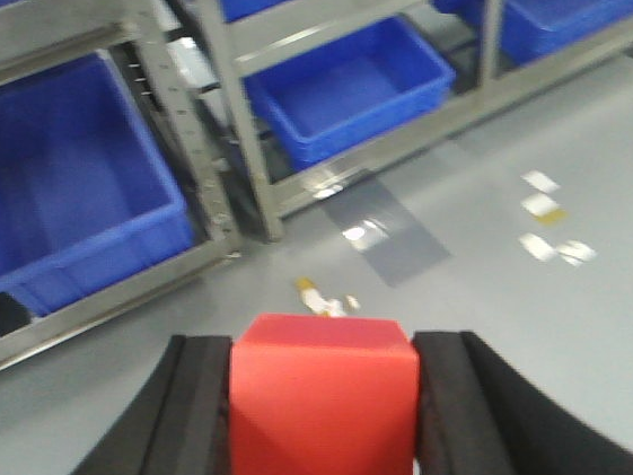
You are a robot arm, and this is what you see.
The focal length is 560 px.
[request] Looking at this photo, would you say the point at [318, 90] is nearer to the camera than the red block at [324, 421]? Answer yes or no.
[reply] no
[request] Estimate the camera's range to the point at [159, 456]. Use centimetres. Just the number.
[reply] 8.3
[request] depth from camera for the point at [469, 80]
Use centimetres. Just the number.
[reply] 161.0
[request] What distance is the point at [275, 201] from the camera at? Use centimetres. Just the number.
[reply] 137.6
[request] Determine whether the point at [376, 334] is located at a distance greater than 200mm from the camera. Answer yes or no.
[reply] no
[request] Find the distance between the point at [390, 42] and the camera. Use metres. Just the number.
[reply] 1.500
